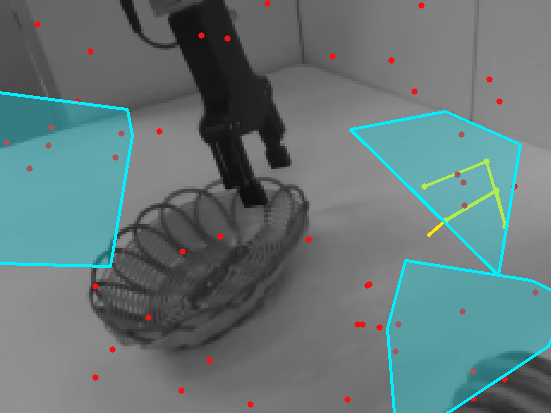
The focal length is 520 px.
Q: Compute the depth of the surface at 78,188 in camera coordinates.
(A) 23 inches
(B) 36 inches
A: A
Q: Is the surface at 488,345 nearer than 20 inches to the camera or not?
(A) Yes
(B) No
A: A
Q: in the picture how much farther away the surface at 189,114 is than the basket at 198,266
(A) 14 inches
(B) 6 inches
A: A
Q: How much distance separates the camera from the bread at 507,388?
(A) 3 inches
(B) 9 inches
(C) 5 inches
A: B
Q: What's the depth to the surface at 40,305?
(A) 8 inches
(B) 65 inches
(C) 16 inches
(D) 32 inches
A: C
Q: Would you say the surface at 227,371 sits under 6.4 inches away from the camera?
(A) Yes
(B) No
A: B
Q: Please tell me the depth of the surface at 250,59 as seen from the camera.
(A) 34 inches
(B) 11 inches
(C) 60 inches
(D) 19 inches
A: A
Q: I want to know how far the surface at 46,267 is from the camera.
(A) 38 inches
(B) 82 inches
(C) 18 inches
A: C
